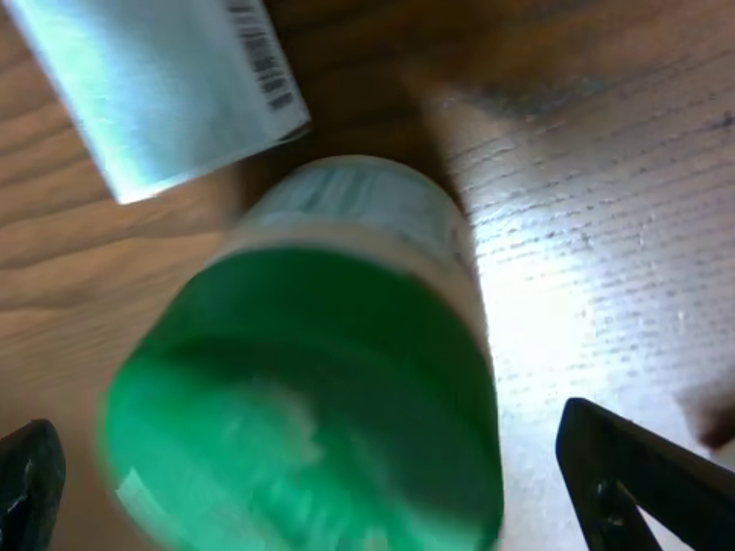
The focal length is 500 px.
If each object's y is its pixel distance from the top edge of the image, which is nearer zero, the printed barcode or the green lid?
Answer:
the printed barcode
Rejecting the object shown lower in the frame, which of the printed barcode or the green lid would be chosen?
Answer:
the printed barcode
First claim: the green lid is not nearer the camera than the printed barcode. Second claim: the printed barcode is not nearer the camera than the green lid. Which is mistaken, the second claim or the first claim?
Answer:
the first claim
